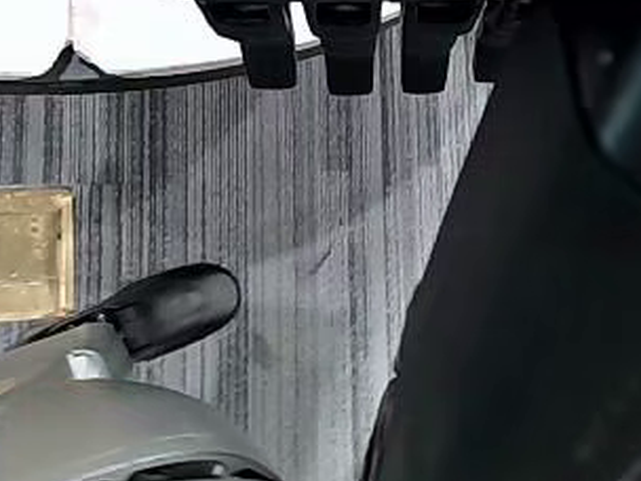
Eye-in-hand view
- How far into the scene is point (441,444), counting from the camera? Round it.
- About 7 cm.
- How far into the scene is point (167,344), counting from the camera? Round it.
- About 62 cm.
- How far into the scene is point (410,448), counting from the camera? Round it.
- About 7 cm.
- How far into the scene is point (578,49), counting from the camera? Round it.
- About 5 cm.
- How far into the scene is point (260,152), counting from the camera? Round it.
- About 67 cm.
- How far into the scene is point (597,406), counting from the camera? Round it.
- About 5 cm.
